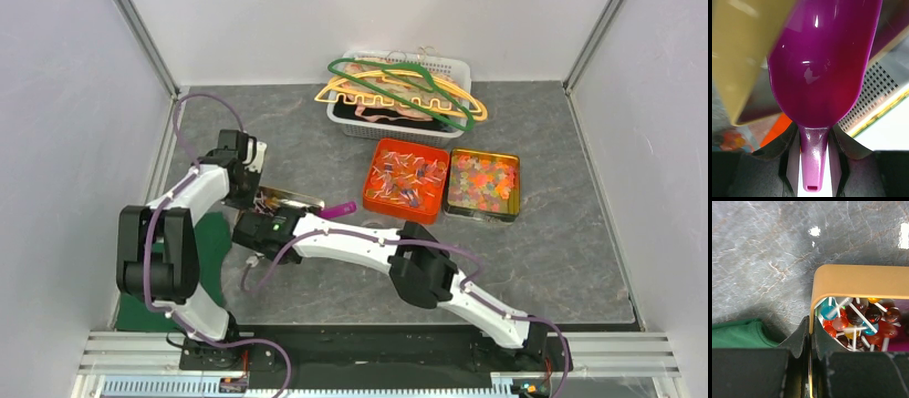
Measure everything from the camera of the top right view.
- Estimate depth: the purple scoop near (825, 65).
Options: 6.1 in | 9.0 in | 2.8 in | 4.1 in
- 4.1 in
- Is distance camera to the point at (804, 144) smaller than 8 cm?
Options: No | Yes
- No
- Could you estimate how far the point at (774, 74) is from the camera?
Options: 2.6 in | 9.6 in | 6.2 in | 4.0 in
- 4.0 in
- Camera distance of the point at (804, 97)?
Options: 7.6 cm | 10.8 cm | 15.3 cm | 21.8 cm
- 10.8 cm
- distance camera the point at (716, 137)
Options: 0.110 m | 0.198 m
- 0.198 m
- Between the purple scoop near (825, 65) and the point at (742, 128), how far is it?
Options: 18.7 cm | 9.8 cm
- 18.7 cm
